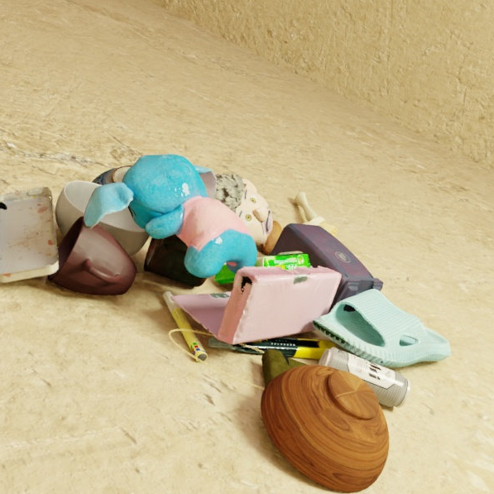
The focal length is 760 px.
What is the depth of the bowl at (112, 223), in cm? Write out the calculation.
Edges: (55, 205), (148, 235)
Real size ≈ 13.1 cm
Size in the image = sqrt((148 - 55)^2 + (235 - 205)^2) = 98 px
Distance from the camera = focal length * real size / size in the image = 760 * 13.1 / 98 = 101.6 cm
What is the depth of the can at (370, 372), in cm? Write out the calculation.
Edges: (328, 348), (405, 398)
Real size ≈ 11.3 cm
Size in the image = sqrt((405 - 328)^2 + (398 - 348)^2) = 92 px
Distance from the camera = focal length * real size / size in the image = 760 * 11.3 / 92 = 93.3 cm
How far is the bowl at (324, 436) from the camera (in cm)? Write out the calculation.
Edges: (264, 427), (387, 427)
Real size ≈ 12.8 cm
Size in the image = 387 - 264 = 123 px
Distance from the camera = focal length * real size / size in the image = 760 * 12.8 / 123 = 79.1 cm
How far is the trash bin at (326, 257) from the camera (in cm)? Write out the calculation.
Edges: (283, 228), (362, 292)
Real size ≈ 15.1 cm
Size in the image = sqrt((362 - 283)^2 + (292 - 228)^2) = 102 px
Distance from the camera = focal length * real size / size in the image = 760 * 15.1 / 102 = 112.5 cm
